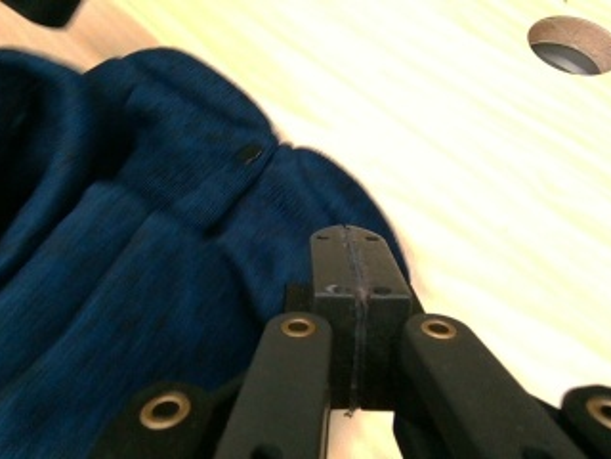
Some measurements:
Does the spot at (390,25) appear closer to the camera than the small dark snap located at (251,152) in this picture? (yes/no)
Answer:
no
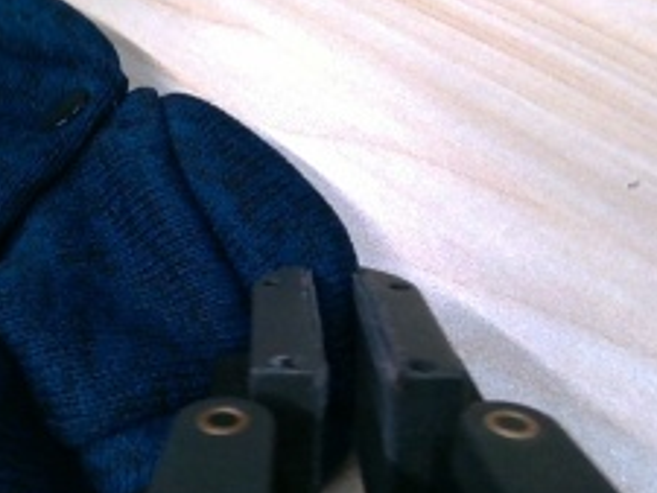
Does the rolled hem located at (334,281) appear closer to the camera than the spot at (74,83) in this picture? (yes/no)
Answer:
yes
